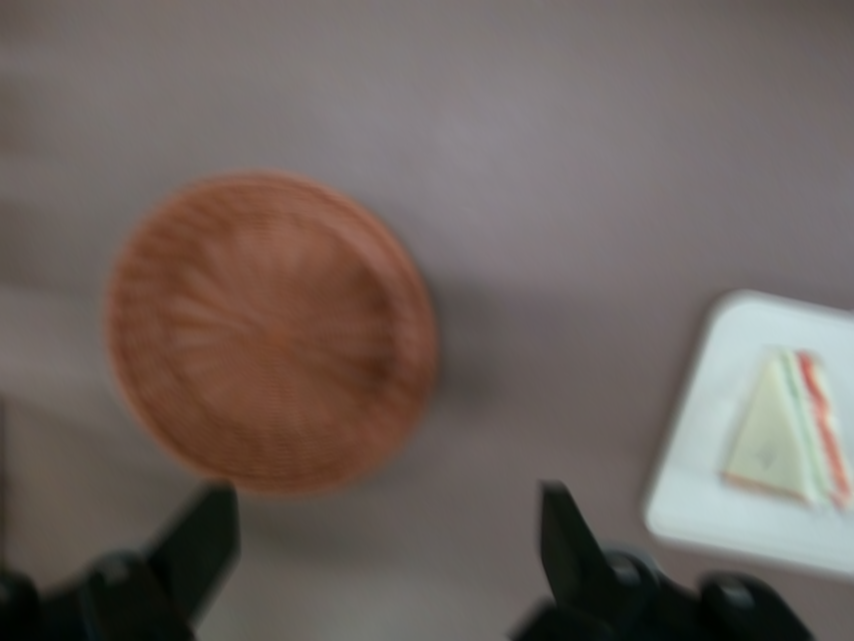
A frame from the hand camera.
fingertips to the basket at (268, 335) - 355 mm
